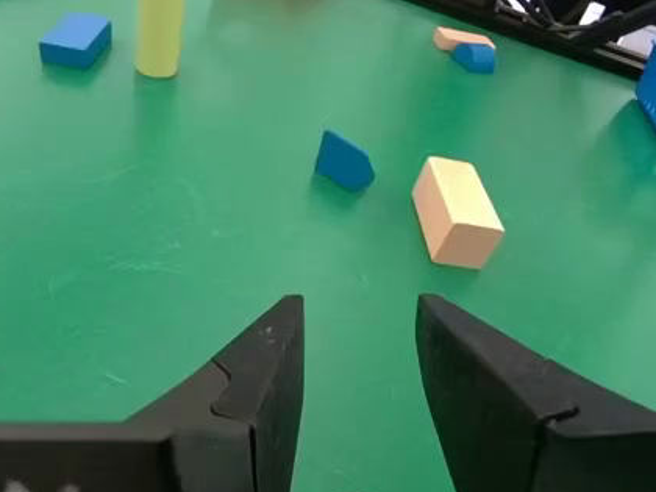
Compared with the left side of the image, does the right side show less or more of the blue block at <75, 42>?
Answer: less
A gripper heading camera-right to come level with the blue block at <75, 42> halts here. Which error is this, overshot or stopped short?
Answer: overshot
